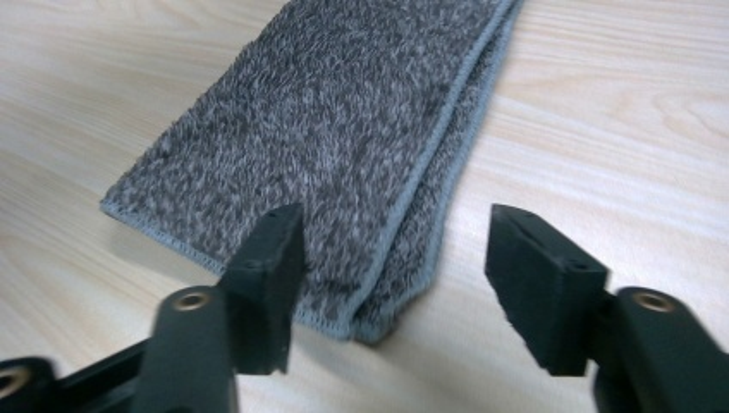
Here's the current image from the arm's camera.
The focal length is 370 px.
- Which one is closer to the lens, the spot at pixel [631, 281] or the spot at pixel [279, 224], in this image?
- the spot at pixel [279, 224]
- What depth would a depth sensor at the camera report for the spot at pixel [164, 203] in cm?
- 16.6 cm
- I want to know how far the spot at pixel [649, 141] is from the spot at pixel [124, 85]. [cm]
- 28.8 cm
